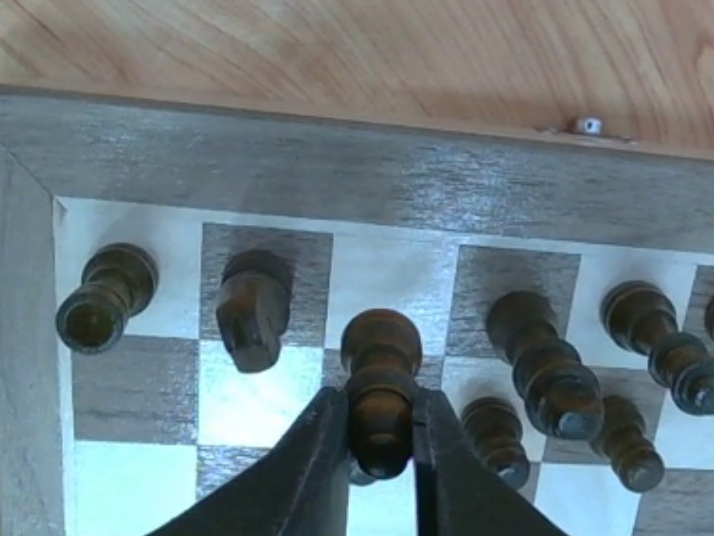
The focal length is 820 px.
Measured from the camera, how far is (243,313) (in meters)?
0.16

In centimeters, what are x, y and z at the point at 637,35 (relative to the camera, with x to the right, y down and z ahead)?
(7.2, -6.0, 20.6)

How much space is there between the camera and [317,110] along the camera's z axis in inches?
8.27

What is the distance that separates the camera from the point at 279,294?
0.18 m

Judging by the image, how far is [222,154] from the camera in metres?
0.19

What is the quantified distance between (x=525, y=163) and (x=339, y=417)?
91mm

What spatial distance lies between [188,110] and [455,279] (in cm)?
7.4

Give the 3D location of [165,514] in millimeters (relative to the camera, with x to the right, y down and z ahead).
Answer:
(-51, 66, 219)

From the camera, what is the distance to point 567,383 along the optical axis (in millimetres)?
158

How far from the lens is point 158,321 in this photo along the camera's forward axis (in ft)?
0.66

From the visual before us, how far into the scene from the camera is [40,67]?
0.21m

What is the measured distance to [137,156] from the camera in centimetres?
18.8

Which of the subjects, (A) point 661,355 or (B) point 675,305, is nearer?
(A) point 661,355

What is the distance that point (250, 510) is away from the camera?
0.09 meters

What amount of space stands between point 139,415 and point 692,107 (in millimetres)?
165

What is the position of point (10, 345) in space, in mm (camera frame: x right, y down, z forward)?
(-83, 19, 202)

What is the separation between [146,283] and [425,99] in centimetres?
8.3

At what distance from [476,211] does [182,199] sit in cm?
6.9

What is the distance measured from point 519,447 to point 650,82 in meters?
0.10
